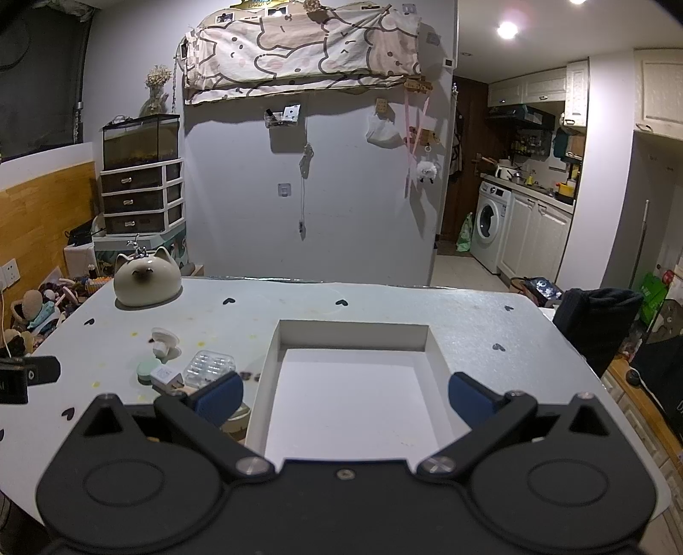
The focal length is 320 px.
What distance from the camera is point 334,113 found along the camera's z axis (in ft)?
3.580

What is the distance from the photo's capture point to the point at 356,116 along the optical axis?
109.7 cm

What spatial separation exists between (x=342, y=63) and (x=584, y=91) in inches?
63.57

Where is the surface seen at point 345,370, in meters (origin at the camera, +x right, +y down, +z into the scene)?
(-0.006, 0.120, 0.503)

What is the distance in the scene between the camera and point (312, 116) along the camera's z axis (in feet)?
3.589

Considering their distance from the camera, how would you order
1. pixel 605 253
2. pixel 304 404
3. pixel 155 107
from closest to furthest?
pixel 304 404 < pixel 155 107 < pixel 605 253

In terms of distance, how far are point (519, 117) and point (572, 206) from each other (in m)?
1.214

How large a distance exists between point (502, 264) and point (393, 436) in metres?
2.635

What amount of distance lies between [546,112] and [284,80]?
247.7 centimetres

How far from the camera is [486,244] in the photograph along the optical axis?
285.7 centimetres

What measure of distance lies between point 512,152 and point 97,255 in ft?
12.035

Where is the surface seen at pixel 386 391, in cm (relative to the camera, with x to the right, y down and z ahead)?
(5.8, 14.5, 46.8)

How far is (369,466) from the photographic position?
55 mm

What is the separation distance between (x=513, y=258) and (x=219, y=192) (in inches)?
90.02

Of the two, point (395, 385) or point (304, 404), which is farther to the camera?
point (395, 385)

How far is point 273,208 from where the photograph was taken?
1269mm

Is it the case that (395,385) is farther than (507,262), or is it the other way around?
(507,262)

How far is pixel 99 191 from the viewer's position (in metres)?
1.164

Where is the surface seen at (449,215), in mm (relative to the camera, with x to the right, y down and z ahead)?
(1068, -862, 3198)

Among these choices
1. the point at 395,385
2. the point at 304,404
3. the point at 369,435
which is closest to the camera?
the point at 369,435

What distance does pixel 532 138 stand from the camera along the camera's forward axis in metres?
2.534

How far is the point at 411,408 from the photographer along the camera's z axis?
435mm

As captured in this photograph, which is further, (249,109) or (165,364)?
(249,109)
